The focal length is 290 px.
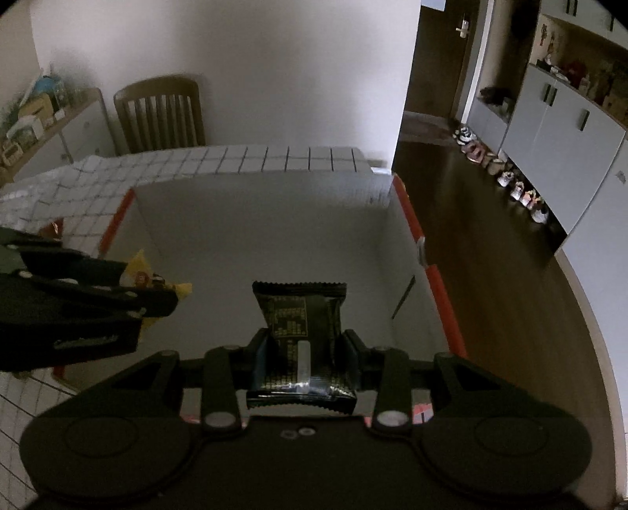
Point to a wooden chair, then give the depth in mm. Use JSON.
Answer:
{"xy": [161, 114], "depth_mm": 962}

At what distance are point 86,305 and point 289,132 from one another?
3.790ft

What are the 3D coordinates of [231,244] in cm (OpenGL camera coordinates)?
(-8.8, 2.7, -32.8)

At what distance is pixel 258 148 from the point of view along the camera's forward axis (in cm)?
49.5

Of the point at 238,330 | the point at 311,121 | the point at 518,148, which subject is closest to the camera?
the point at 238,330

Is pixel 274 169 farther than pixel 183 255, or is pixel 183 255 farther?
pixel 274 169

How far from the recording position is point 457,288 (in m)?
1.22

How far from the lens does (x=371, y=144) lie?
114.6cm

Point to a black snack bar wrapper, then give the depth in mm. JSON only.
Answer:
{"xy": [302, 314], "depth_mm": 136}

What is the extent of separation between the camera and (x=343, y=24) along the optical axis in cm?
74.4

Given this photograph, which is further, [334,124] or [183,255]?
[334,124]

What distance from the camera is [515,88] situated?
178.3 cm

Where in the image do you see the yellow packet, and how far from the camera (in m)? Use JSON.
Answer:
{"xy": [139, 271], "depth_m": 0.158}

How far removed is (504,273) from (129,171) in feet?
5.26

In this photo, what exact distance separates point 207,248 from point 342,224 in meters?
0.16

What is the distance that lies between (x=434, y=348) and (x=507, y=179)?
7.226 feet

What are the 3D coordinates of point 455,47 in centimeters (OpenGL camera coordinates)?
(133.0, 199.4, -183.4)

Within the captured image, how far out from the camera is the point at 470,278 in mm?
1256

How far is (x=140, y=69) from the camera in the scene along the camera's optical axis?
0.81 meters

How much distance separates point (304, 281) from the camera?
318 millimetres
